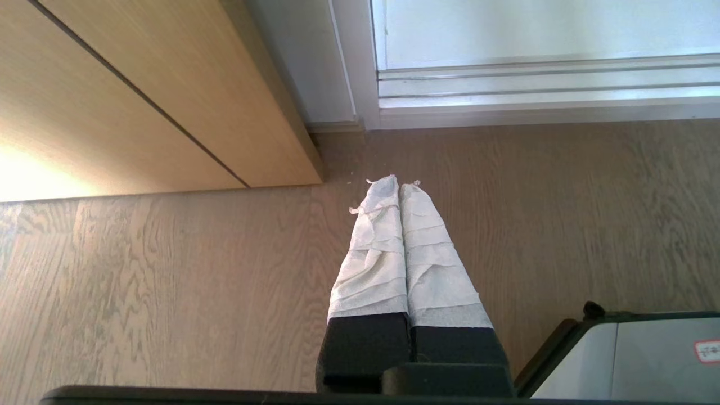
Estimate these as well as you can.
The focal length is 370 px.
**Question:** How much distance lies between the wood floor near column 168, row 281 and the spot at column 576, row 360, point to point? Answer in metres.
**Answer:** Estimated: 0.73 metres.

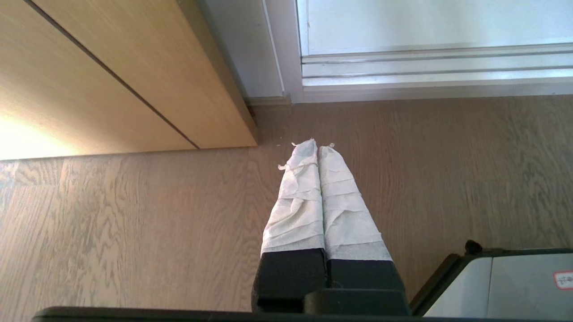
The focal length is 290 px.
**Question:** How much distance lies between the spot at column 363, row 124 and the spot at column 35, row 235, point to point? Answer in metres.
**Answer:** Estimated: 0.93 metres.

